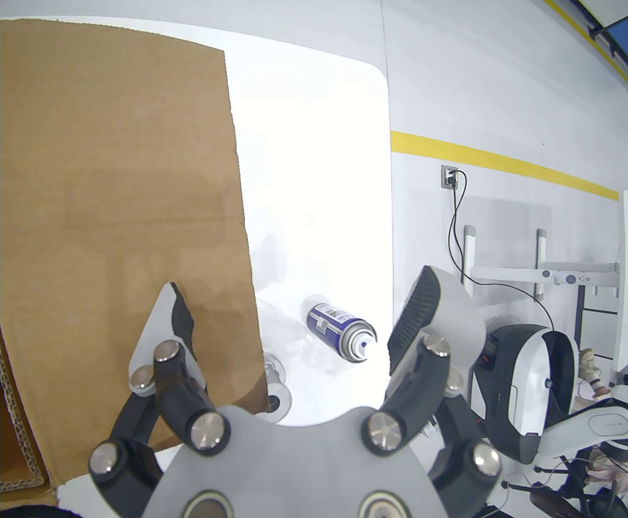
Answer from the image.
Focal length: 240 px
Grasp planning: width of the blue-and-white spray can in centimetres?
That'd be about 4.3 centimeters.
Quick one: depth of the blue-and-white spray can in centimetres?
Looks like 23.3 centimeters.
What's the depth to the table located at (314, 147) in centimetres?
30.1 centimeters from the camera.
